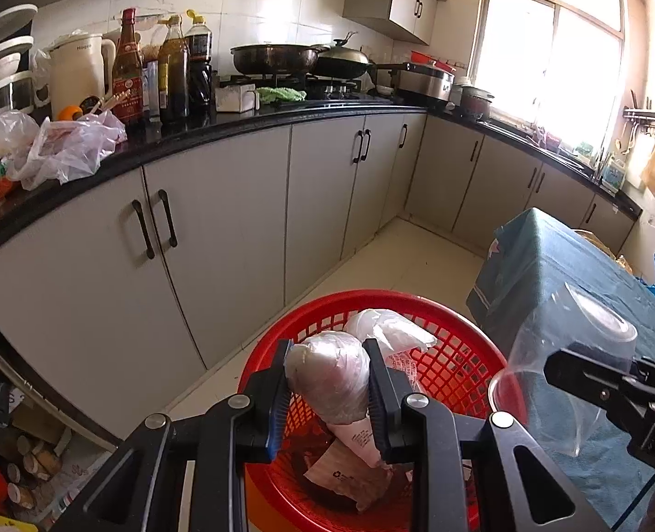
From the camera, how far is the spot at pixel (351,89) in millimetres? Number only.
1100
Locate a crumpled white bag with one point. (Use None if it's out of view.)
(391,331)
